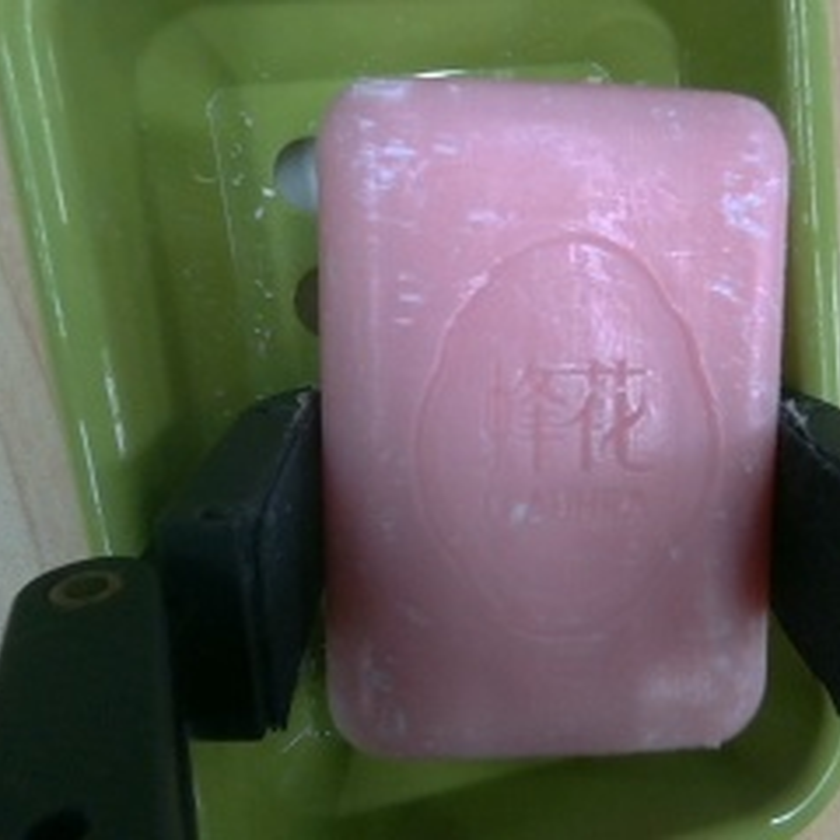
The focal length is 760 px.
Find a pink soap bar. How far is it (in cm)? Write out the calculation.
Position in the image: (551, 218)
Edge pixels: (552, 85), (552, 754)
Span in the image = 754 - 85 = 669 px
True span ~ 6.4 cm
Depth = focal length * true span / span in the image = 760 * 6.4 / 669 = 7.3 cm
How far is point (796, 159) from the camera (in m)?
0.095
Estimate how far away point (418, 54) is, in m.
0.106
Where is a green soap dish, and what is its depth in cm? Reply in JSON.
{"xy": [162, 92], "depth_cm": 8.9}
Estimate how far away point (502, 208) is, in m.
0.067
